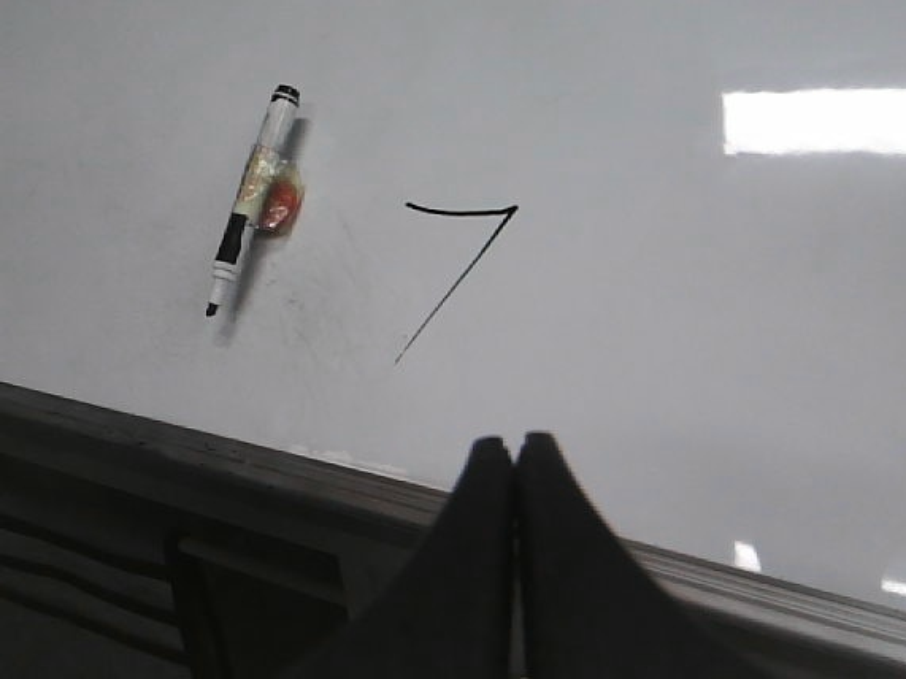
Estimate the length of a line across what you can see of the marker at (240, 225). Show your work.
Actual size: about 13.8 cm
Edges: (208, 316), (291, 86)
Apparent size = sqrt((291 - 208)^2 + (316 - 86)^2) = 245 px
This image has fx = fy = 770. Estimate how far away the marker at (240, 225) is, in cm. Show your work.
Distance = focal length * actual size / apparent size = 770 * 13.8 / 245 = 43.4 cm
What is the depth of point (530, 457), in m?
0.105
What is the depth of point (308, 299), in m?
0.426
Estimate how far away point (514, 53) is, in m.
0.421
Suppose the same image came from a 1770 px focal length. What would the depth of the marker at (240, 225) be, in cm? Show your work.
Distance = focal length * actual size / apparent size = 1770 * 13.8 / 245 = 99.7 cm
